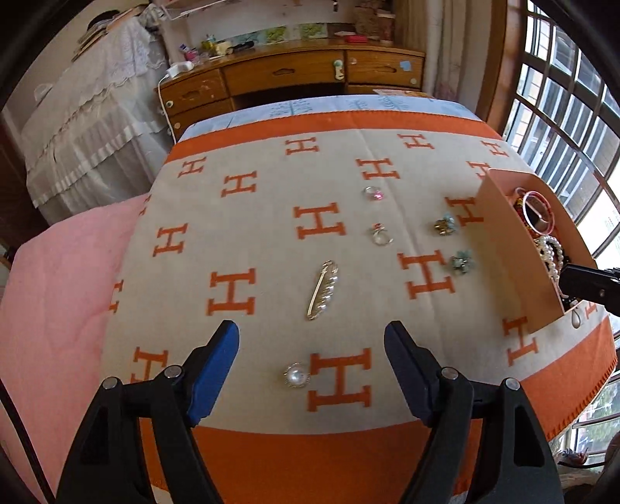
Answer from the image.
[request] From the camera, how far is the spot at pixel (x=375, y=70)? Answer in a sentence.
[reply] Seen from the camera, the spot at pixel (x=375, y=70) lies at a depth of 70.6 centimetres.
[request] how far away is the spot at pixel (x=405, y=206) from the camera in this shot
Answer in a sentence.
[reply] Along the camera's viewing axis, the spot at pixel (x=405, y=206) is 23.5 centimetres out.
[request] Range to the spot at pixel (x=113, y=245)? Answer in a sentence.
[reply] The estimated depth of the spot at pixel (x=113, y=245) from the camera is 44.5 centimetres.
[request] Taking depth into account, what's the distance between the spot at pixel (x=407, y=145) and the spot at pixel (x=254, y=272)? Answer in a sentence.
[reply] Measured in 3D, the distance from the spot at pixel (x=407, y=145) to the spot at pixel (x=254, y=272) is 27.7 centimetres.
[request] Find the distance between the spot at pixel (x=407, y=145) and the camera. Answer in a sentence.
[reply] In camera coordinates, the spot at pixel (x=407, y=145) has a depth of 29.6 centimetres.
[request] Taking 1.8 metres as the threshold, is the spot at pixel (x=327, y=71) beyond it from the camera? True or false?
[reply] false
